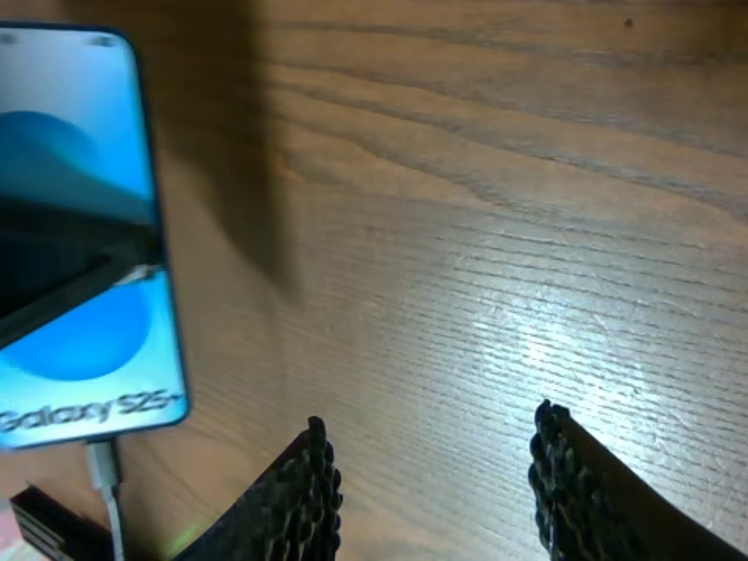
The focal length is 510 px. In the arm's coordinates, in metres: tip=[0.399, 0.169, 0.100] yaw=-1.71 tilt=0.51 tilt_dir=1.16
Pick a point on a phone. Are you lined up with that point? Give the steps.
Phone: at (36, 127)
Where the gripper would land: (560, 293)
Gap right in the image ≈ -0.166 m
Gap up in the image ≈ 0.060 m
Image right, in the arm's axes = (cos(yaw), sin(yaw)) = (cos(-1.71), sin(-1.71)) = (-0.139, -0.990)
Image up, in the arm's axes = (-sin(yaw), cos(yaw)) = (0.990, -0.139)
Move = gap right × image right + gap up × image up = -0.166 × (-0.139, -0.990) + 0.060 × (0.990, -0.139) = (0.082, 0.156) m
New position = tip + move = (0.399, 0.169) + (0.082, 0.156) = (0.481, 0.325) m
Distance to move = √(0.082² + 0.156²) = 0.176 m
Lined up (within 0.02 m)? 0.176 ≥ 0.02, so no
